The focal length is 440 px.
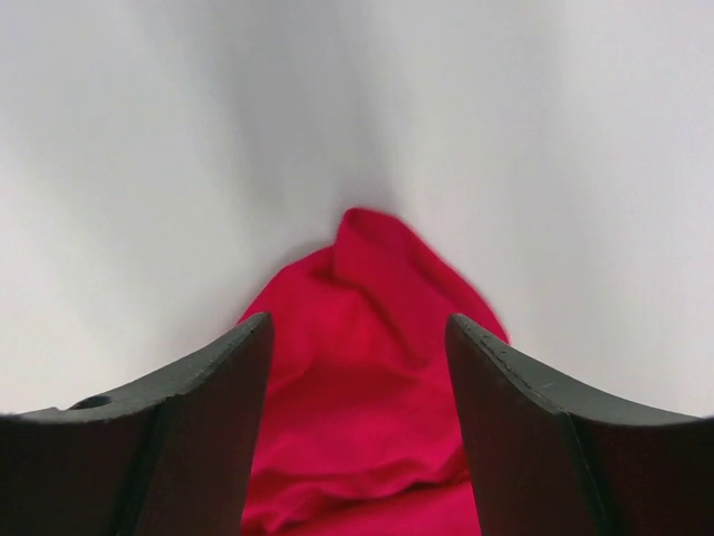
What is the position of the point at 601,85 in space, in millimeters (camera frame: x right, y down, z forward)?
(97, -75, 175)

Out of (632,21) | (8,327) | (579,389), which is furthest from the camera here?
(8,327)

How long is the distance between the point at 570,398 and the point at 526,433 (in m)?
0.010

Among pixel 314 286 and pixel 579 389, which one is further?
pixel 314 286

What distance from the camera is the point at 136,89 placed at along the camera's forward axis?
18.0cm

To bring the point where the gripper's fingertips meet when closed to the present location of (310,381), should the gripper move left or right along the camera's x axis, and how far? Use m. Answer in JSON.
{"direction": "left", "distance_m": 0.023}

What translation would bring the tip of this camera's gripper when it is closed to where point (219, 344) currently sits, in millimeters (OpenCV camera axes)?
(-35, 2, -40)

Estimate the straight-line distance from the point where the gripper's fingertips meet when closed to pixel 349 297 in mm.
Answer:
49

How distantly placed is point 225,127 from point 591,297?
0.607ft

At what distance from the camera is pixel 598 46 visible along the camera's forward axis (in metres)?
0.170

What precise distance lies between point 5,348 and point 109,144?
13.3 cm

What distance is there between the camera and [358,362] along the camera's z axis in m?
0.204

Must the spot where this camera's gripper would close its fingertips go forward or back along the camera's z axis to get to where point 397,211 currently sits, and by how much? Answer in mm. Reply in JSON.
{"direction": "forward", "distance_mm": 44}

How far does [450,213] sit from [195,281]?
0.125 metres

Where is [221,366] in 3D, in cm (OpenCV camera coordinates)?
(-3.1, 2.1, 9.6)

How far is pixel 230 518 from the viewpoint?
10.2 centimetres

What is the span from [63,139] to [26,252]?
0.205ft

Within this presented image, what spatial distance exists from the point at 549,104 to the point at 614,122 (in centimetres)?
2.9

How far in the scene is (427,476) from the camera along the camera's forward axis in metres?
0.222

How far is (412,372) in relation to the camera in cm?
19.7

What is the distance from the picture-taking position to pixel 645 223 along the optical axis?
195 mm

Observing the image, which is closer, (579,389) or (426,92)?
(579,389)

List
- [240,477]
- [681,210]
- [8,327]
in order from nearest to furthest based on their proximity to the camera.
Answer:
[240,477] → [681,210] → [8,327]

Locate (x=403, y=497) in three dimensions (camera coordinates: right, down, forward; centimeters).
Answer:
(2.2, 12.3, 23.6)

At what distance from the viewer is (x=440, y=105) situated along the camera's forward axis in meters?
0.179

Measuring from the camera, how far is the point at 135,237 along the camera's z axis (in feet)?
0.671

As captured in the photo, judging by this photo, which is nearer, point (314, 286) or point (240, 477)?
point (240, 477)
